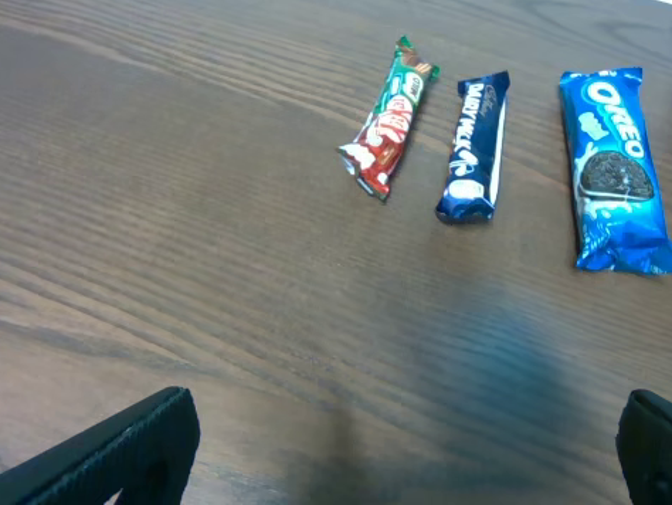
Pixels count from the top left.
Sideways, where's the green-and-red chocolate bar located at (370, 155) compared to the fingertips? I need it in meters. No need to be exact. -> 0.02 meters to the left, more or less.
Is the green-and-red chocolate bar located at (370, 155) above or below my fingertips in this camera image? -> In the camera image, the green-and-red chocolate bar located at (370, 155) is above the fingertips.
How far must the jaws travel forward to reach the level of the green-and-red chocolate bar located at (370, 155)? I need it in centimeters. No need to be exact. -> I'd say 19 centimeters.
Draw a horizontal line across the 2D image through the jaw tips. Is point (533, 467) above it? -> No.
